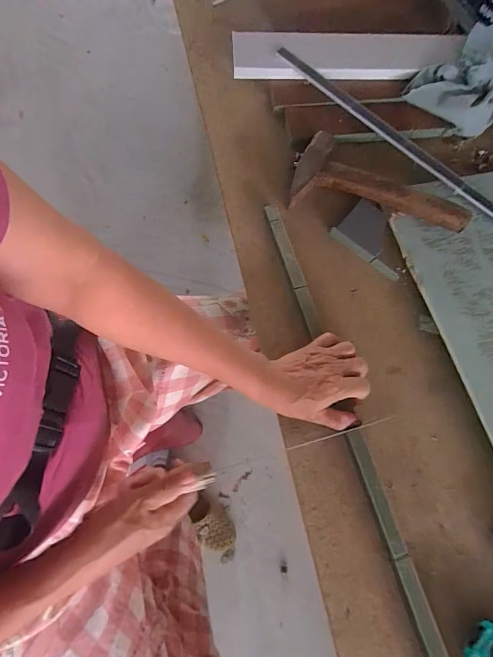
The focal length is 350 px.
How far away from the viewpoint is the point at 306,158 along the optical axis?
474 millimetres

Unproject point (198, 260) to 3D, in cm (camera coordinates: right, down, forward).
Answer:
(-15.1, -22.0, 109.3)

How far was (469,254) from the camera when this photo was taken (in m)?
0.46

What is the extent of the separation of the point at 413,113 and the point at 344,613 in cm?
65.9

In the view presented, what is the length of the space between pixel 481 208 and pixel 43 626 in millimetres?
729

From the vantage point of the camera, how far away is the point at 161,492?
0.34 metres

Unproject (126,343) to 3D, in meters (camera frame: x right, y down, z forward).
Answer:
(-0.112, 0.013, 0.331)

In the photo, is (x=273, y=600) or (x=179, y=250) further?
(x=179, y=250)

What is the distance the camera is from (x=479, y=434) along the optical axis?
41.2 centimetres

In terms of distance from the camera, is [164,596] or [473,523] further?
[164,596]

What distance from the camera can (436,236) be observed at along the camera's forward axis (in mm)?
467

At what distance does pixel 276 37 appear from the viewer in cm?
51.0

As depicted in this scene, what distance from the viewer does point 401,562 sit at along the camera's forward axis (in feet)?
1.21

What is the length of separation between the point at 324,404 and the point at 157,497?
0.18 metres

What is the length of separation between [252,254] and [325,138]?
20.4 centimetres

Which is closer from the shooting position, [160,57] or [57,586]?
[57,586]

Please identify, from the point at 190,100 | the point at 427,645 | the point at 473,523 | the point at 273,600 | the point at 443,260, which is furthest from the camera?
the point at 190,100

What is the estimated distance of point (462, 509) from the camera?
1.299 ft

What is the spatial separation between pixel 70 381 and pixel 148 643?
33.8 centimetres

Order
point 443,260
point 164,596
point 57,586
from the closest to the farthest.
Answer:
point 57,586, point 443,260, point 164,596

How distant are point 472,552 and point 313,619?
0.67 metres

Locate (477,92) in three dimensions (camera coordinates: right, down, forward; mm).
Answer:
(353, -361, 497)

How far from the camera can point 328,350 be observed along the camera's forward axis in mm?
393
